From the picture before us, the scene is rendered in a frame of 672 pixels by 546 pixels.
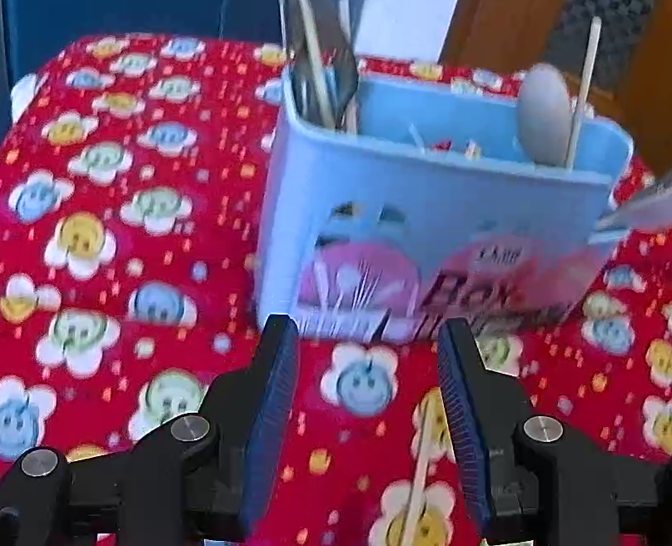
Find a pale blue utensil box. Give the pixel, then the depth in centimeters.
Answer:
[432,210], 20.0 centimeters

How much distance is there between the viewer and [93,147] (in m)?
0.30

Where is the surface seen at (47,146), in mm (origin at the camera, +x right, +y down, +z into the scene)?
(-192, -76, 293)

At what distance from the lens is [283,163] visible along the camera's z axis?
193mm

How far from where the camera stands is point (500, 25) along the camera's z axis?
1.32 m

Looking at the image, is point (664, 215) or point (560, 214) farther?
point (664, 215)

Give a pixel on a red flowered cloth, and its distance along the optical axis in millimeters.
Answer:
[116,260], 260 millimeters

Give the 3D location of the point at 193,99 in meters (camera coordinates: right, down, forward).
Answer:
(-0.113, -0.132, 0.373)

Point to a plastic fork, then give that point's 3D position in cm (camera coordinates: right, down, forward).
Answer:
(668, 196), at (17.0, -3.4, 22.3)

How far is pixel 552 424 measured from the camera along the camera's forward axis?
8.0 cm

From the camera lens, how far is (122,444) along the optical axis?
19.3cm

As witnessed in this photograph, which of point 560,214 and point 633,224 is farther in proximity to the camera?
point 633,224

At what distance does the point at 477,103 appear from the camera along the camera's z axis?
0.24m

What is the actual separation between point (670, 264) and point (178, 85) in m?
0.43

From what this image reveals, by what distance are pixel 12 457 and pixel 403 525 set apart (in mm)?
162

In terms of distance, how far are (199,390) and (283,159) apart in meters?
0.11

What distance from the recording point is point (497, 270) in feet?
0.75

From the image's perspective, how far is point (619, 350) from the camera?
27.3 centimetres

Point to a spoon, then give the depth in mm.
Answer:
(543,119), 225 mm

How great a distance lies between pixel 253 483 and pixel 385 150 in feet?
0.43

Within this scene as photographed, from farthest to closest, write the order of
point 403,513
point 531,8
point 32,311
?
1. point 531,8
2. point 32,311
3. point 403,513
